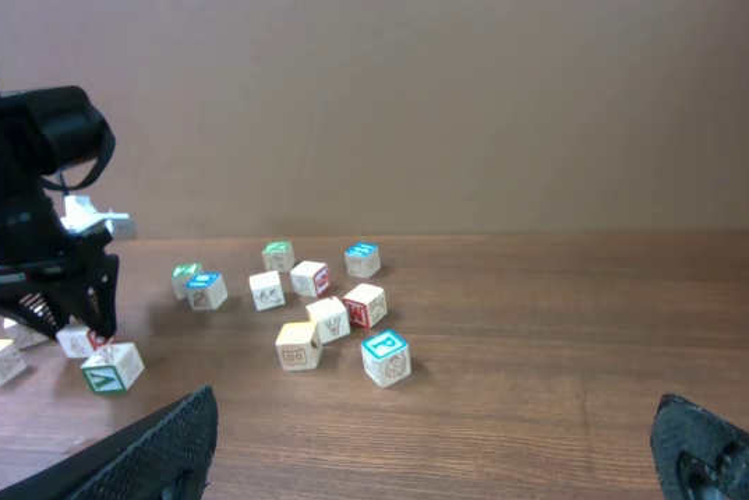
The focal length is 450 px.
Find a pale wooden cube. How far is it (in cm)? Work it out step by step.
Pixel: (297, 342)
Opposite edges: (297, 322), (300, 368)
Size in pixels = √((300 - 297)² + (368 - 322)²) = 46 px
True size ≈ 4.0 cm
Depth = focal length · true size / size in pixels = 450 · 4.0 / 46 = 39.1 cm
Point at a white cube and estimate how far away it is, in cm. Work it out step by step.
Pixel: (325, 312)
Opposite edges: (323, 301), (335, 338)
Size in pixels = √((335 - 323)² + (338 - 301)²) = 39 px
True size ≈ 3.7 cm
Depth = focal length · true size / size in pixels = 450 · 3.7 / 39 = 42.7 cm
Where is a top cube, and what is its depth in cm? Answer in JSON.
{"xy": [363, 256], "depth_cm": 52.9}
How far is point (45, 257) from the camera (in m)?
0.377
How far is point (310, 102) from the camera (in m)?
0.582
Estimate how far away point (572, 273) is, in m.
0.516
